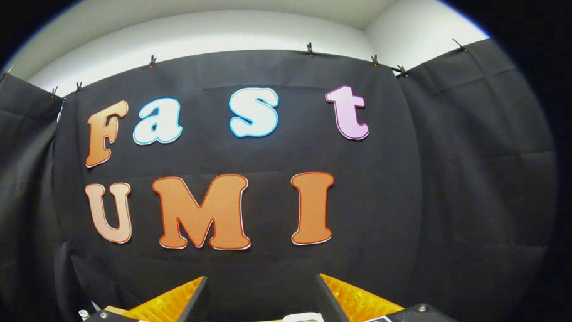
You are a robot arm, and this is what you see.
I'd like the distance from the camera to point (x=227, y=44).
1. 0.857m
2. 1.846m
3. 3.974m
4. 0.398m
1. 0.857m
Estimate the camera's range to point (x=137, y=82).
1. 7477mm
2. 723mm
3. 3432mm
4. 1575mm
2. 723mm
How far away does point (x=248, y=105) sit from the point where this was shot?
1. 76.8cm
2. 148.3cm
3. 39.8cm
1. 76.8cm
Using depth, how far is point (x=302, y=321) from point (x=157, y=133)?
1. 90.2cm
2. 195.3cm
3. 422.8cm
1. 90.2cm
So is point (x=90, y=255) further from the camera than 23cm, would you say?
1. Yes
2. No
1. Yes
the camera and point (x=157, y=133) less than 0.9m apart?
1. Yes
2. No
1. Yes
